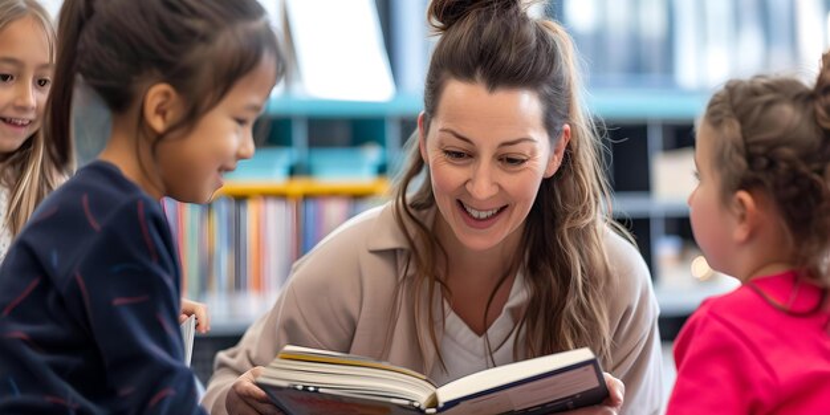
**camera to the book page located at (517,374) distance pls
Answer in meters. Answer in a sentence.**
The book page located at (517,374) lies at roughly 1.82 meters from the camera.

